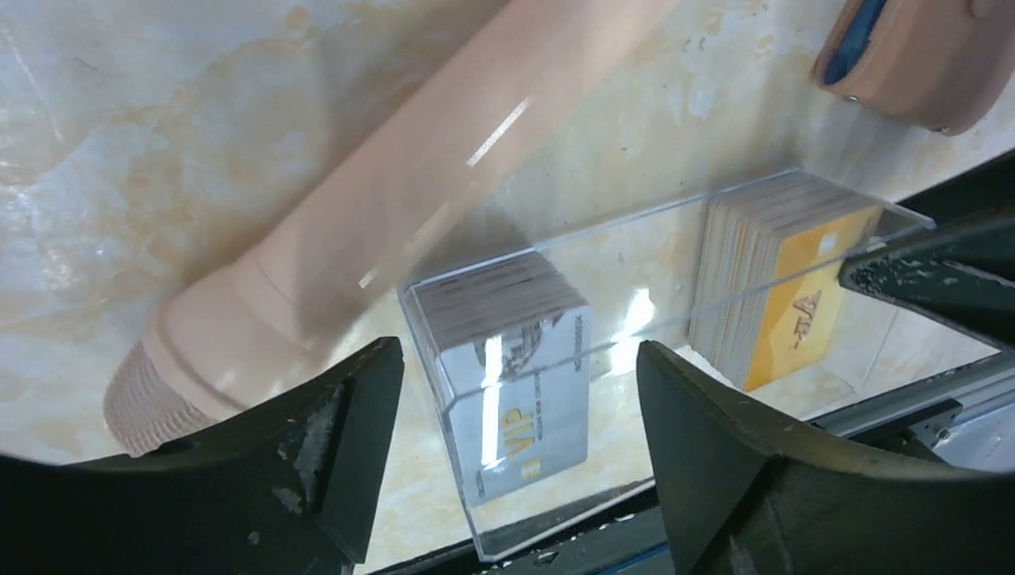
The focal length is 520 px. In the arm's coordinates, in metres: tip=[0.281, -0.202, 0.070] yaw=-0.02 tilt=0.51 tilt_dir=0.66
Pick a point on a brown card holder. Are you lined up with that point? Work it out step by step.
Brown card holder: pixel (918, 54)
Spot straight below the gripper: (481, 303)
Gap right in the picture ≈ 0.190 m
Gap up in the picture ≈ 0.067 m
Picture right, in the arm's axes = (cos(yaw), sin(yaw)) = (cos(-0.02), sin(-0.02)) = (1.000, -0.020)
Picture up, in the arm's axes = (-sin(yaw), cos(yaw)) = (0.020, 1.000)
Move = gap right × picture right + gap up × picture up = 0.190 × (1.000, -0.020) + 0.067 × (0.020, 1.000) = (0.191, 0.063) m
Goal = tip + move = (0.281, -0.202) + (0.191, 0.063) = (0.472, -0.139) m
Length of the move = √(0.191² + 0.063²) = 0.201 m
Lined up (within 0.02 m)? 0.201 ≥ 0.02, so no
